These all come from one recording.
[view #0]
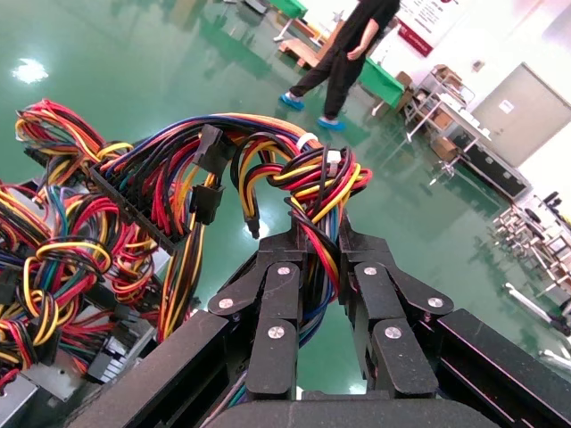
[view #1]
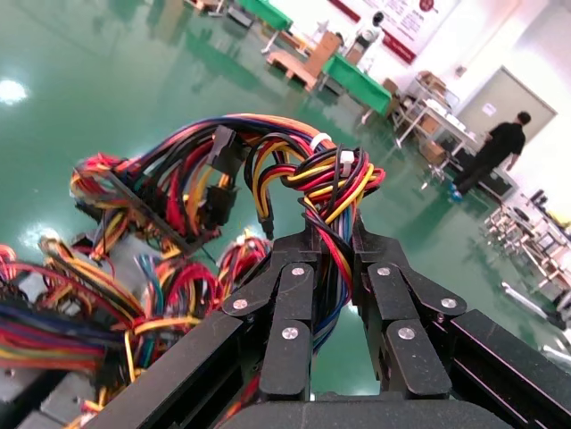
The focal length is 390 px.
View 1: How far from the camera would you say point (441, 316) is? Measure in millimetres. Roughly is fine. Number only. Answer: 95
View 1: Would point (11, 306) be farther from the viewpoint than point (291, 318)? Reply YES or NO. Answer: YES
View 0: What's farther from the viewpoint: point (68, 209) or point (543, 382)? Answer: point (68, 209)
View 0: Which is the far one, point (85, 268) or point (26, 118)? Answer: point (26, 118)
